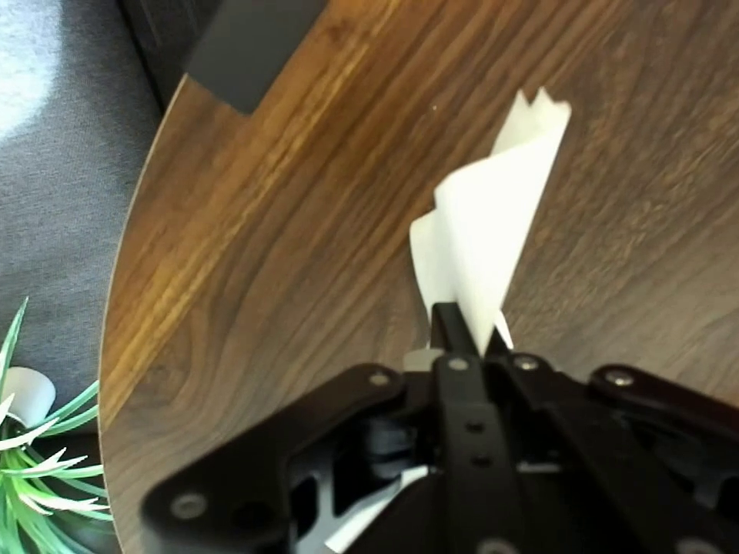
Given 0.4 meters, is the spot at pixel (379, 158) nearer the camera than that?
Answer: Yes
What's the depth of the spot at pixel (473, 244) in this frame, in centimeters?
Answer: 15.7 centimeters
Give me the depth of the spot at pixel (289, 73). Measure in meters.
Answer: 0.193 meters
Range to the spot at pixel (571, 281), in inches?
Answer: 9.6 inches
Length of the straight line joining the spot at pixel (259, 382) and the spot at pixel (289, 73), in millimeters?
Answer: 132 millimeters
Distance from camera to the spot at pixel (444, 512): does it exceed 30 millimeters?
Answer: Yes
